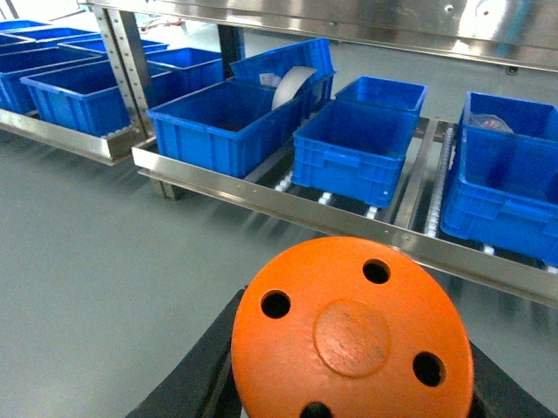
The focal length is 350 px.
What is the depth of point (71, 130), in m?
1.353
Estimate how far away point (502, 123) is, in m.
1.353
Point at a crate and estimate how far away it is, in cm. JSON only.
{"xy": [221, 139], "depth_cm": 105.1}
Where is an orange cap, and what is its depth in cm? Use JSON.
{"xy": [345, 331], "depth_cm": 6.6}
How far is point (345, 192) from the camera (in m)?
1.078
